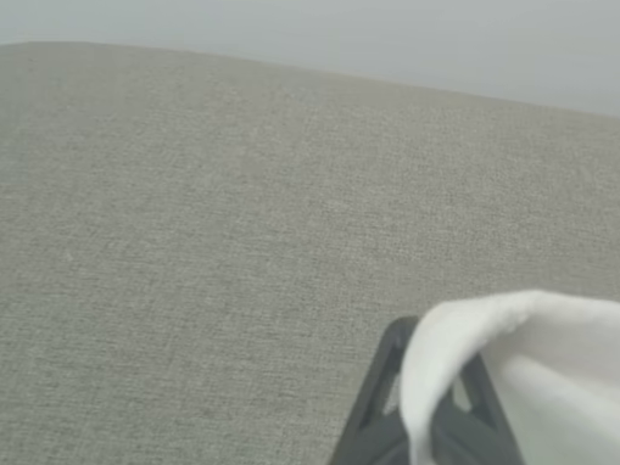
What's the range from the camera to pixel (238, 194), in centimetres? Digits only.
33.4
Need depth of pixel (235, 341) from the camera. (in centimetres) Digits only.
25.4
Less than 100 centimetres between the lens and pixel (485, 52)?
Yes
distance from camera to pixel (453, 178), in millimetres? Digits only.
350
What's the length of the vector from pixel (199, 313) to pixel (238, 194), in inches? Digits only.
3.4
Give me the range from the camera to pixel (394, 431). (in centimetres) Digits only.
7.7
